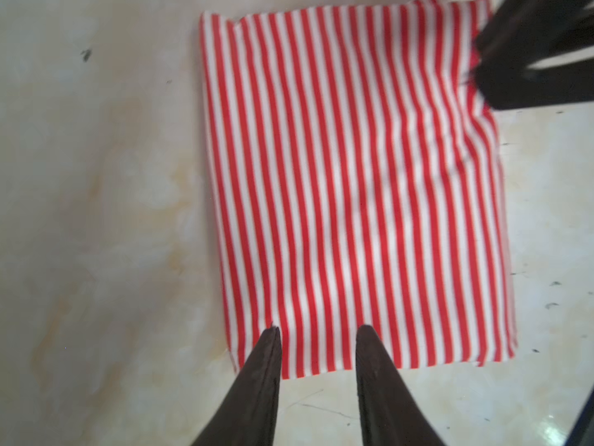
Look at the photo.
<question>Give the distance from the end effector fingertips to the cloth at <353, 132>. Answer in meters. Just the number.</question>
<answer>0.121</answer>
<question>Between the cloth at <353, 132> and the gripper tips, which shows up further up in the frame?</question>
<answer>the cloth at <353, 132></answer>
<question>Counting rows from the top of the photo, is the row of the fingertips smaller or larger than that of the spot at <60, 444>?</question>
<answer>smaller</answer>
